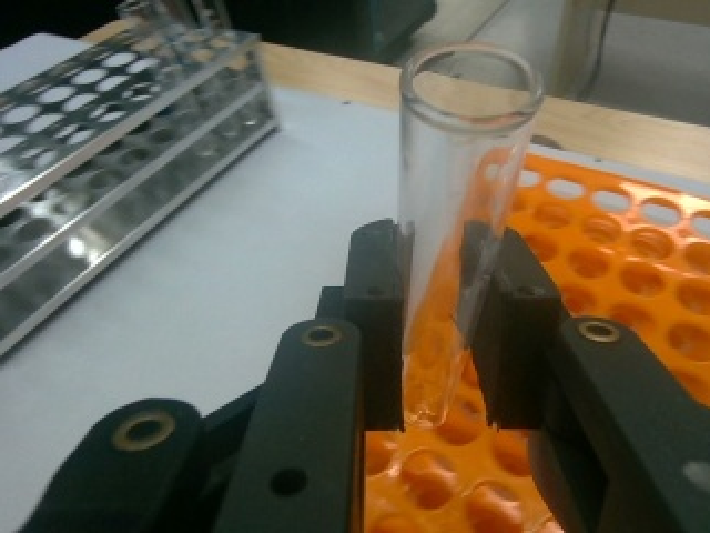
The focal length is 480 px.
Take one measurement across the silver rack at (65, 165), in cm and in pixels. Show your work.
Physical size ≈ 11.8 cm
Edges: (9, 89), (136, 241)
Size in pixels = √((136 − 9)² + (241 − 89)²) = 198 px
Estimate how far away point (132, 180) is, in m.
0.279
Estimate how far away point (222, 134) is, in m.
0.338
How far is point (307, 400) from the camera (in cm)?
6.1
